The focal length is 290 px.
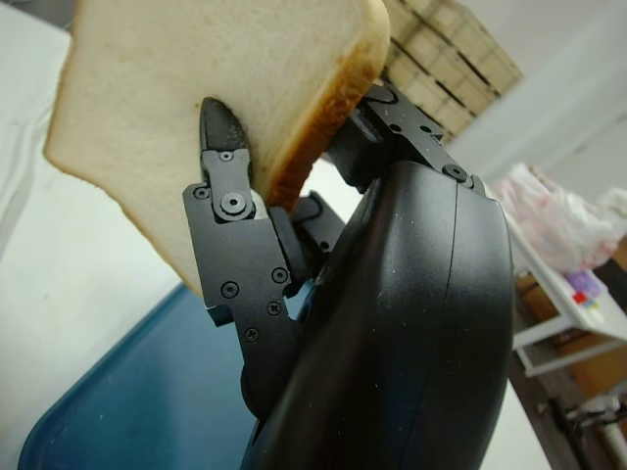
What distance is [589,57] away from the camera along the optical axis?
2.73 metres

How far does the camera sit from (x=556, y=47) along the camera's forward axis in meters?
2.74

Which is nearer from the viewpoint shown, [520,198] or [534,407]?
[520,198]

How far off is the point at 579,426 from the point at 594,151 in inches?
111.35

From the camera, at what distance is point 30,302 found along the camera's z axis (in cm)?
18.8

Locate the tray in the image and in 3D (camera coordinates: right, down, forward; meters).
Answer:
(118, 392), at (-0.115, 0.101, 0.182)

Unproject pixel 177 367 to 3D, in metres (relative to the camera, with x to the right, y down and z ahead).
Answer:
(-0.088, 0.097, 0.207)

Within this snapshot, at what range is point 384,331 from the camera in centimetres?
5.5

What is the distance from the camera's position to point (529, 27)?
8.794 feet

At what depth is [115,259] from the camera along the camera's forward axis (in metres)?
0.23

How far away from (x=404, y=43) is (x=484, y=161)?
178.5 cm

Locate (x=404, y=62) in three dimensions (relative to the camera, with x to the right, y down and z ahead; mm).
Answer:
(1001, -1660, 2902)

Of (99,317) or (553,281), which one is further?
(553,281)

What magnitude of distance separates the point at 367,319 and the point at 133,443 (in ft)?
0.64

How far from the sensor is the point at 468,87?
300.5 cm

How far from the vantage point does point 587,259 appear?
119.1 cm

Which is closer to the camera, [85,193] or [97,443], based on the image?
[97,443]

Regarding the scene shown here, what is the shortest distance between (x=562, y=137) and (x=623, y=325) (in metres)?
2.84

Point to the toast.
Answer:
(186, 107)
